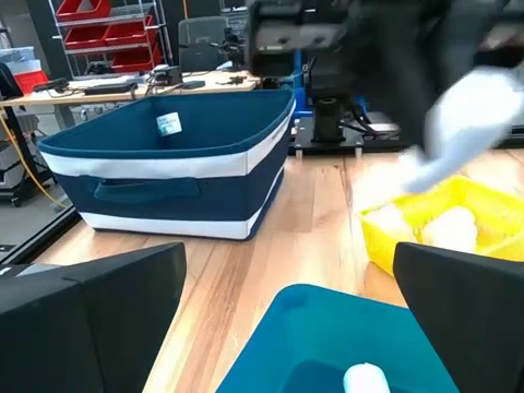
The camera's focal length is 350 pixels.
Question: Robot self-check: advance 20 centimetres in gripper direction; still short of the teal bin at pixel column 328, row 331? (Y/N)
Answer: N.

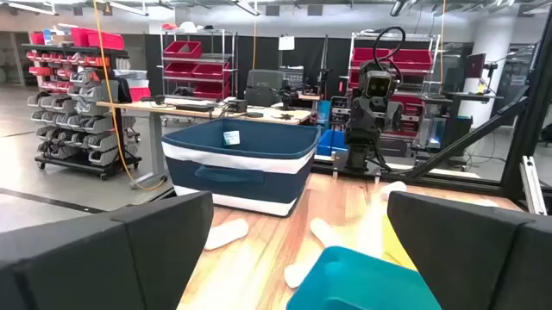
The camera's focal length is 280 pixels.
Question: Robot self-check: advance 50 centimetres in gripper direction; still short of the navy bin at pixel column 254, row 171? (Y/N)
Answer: N.

